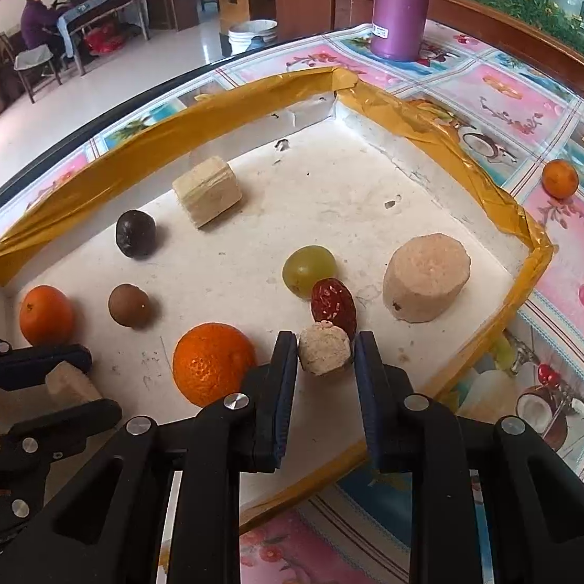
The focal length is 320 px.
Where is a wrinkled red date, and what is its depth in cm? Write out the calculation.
Position in the image: (331, 301)
Edge pixels: (311, 292), (356, 315)
Apparent size = √((356 - 311)² + (315 - 292)²) = 51 px
Real size ≈ 2.1 cm
Distance = focal length × real size / apparent size = 320 × 2.1 / 51 = 13.2 cm
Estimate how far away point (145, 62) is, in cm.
218.2
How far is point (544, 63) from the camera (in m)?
0.735
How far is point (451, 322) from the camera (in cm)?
14.7
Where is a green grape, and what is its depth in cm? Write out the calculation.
Position in the image: (307, 265)
Edge pixels: (287, 287), (328, 251)
Apparent size = √((328 - 287)² + (287 - 251)²) = 55 px
Real size ≈ 2.5 cm
Distance = focal length × real size / apparent size = 320 × 2.5 / 55 = 14.5 cm
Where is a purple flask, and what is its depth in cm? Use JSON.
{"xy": [401, 5], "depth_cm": 27.0}
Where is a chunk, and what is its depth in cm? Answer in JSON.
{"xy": [427, 272], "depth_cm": 13.1}
